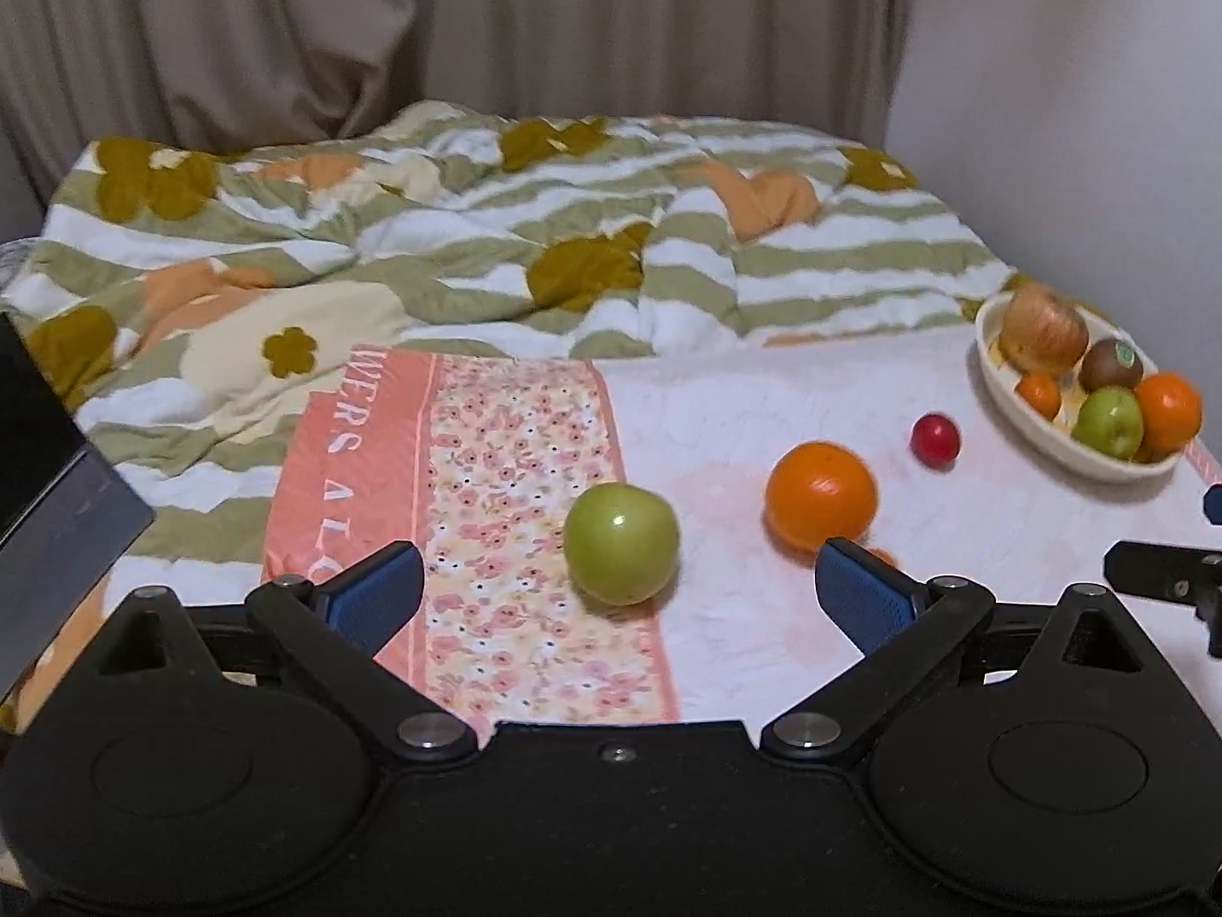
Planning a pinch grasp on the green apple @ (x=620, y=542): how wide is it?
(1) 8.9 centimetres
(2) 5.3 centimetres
(2)
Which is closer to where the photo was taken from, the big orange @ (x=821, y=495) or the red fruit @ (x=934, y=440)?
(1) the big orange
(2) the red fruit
(1)
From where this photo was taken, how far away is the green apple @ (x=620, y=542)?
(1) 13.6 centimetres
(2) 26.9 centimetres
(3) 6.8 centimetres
(2)
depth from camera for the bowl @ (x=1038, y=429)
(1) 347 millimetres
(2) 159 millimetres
(1)
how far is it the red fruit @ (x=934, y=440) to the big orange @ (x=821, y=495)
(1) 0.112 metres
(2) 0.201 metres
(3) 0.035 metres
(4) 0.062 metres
(1)
